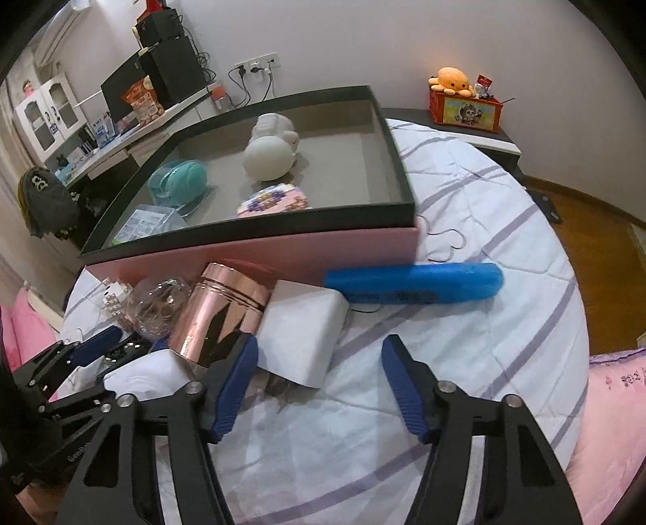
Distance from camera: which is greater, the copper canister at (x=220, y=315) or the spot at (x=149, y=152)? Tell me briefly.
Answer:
The spot at (x=149, y=152) is more distant.
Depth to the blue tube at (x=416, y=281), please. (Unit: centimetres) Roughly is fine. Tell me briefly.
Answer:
The blue tube at (x=416, y=281) sits about 12 cm away.
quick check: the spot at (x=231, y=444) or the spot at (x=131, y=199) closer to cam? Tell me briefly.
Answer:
The spot at (x=231, y=444) is closest.
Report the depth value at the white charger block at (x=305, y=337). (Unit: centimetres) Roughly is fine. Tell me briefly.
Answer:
The white charger block at (x=305, y=337) sits about 12 cm away.
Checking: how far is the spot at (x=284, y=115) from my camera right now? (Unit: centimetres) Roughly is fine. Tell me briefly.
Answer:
Maybe 26 cm.
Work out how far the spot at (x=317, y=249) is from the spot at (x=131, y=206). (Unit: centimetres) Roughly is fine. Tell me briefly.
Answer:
Somewhere around 24 cm.
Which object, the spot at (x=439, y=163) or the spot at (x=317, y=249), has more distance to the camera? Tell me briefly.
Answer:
It would be the spot at (x=439, y=163).
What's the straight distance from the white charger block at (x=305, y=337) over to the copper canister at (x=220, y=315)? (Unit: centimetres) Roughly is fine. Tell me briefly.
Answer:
I'd say 4 cm.
